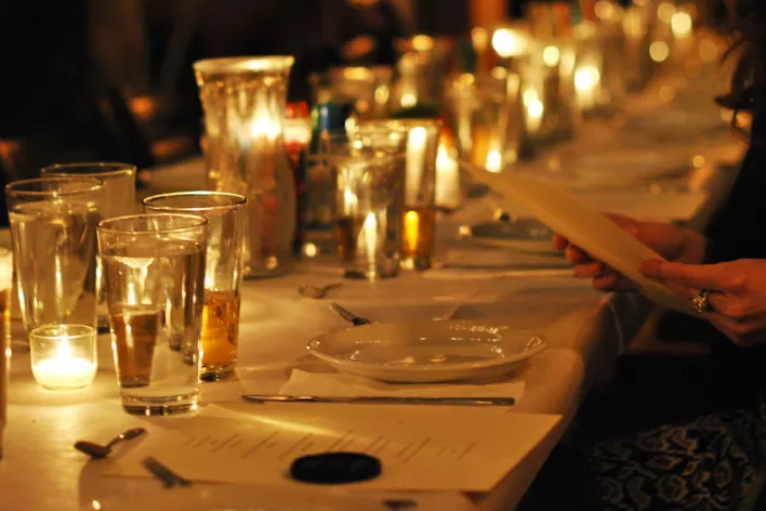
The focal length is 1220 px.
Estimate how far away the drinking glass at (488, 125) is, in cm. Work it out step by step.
Opposite edges: (497, 66), (497, 172)
Physical span ≈ 23.2 cm
Span in pixels = 172 - 66 = 106 px
Depth = focal length * physical span / span in pixels = 1220 * 23.2 / 106 = 267.0 cm
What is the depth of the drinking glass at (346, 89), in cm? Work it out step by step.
Opposite edges: (311, 91), (390, 93)
Physical span ≈ 15.9 cm
Span in pixels = sqrt((390 - 311)^2 + (93 - 91)^2) = 79 px
Depth = focal length * physical span / span in pixels = 1220 * 15.9 / 79 = 245.5 cm
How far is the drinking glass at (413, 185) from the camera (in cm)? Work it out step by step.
Opposite edges: (402, 119), (402, 268)
Physical span ≈ 21.4 cm
Span in pixels = 268 - 119 = 149 px
Depth = focal length * physical span / span in pixels = 1220 * 21.4 / 149 = 175.2 cm
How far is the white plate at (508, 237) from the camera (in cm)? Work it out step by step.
Opposite edges: (458, 233), (557, 250)
Physical span ≈ 15.6 cm
Span in pixels = sqrt((557 - 458)^2 + (250 - 233)^2) = 100 px
Depth = focal length * physical span / span in pixels = 1220 * 15.6 / 100 = 190.3 cm
